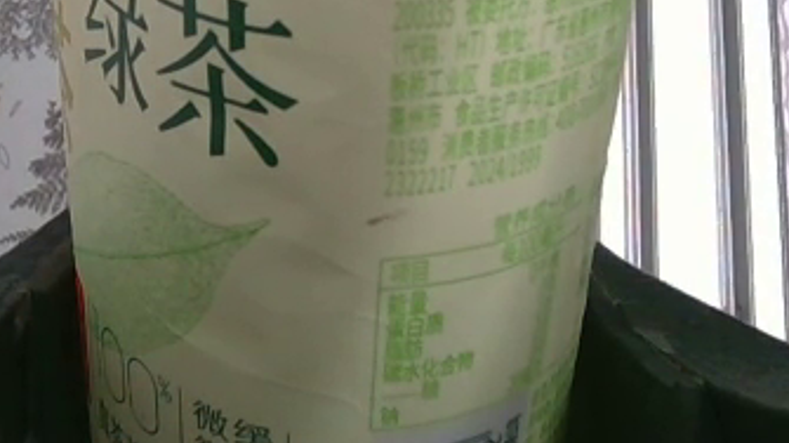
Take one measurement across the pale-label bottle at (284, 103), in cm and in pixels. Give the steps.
Physical size ≈ 4.9 cm
Edge pixels: (64, 103), (613, 103)
Size in pixels = 613 − 64 = 549 px
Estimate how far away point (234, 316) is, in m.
0.076
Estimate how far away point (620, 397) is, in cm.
8.2
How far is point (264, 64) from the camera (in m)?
0.067
